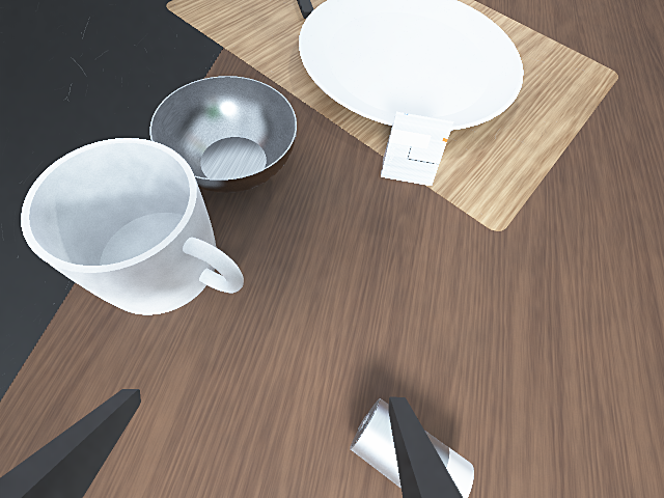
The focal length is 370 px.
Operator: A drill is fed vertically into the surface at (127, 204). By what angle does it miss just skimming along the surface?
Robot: 4°
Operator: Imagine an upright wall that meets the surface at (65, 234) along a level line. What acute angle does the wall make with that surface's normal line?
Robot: 88°
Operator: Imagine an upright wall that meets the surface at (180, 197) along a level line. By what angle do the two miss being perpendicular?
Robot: 87°
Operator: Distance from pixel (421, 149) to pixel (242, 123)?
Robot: 0.160 metres
